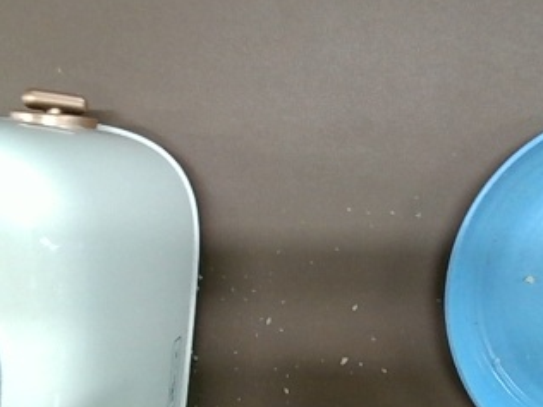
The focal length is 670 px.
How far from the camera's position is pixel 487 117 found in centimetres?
34.3

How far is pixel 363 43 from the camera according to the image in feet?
1.14

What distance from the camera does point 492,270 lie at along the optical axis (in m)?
0.34

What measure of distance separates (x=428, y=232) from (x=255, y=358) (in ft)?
0.39

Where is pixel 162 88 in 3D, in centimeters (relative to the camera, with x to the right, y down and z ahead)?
(-5.7, -6.1, 36.3)

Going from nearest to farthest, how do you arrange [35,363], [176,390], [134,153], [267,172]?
[35,363] → [134,153] → [176,390] → [267,172]

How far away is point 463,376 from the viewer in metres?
0.33

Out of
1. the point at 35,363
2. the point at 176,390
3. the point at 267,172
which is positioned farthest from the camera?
the point at 267,172

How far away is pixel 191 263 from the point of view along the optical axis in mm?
343

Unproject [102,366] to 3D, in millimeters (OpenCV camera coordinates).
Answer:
(-59, 57, 236)

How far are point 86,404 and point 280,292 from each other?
15.3 cm

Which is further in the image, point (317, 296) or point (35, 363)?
point (317, 296)

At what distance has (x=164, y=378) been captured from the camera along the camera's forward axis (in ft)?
1.02

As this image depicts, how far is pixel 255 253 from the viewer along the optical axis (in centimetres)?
36.4

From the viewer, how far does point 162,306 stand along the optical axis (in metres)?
0.30

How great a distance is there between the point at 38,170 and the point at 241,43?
16.6 centimetres

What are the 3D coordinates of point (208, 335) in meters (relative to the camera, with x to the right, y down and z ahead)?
(-0.034, 0.073, 0.371)

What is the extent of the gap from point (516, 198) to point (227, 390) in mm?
188

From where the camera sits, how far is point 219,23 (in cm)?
35.7

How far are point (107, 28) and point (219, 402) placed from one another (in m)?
0.21

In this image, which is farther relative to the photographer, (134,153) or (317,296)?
(317,296)

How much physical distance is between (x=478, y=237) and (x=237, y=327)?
0.454 feet
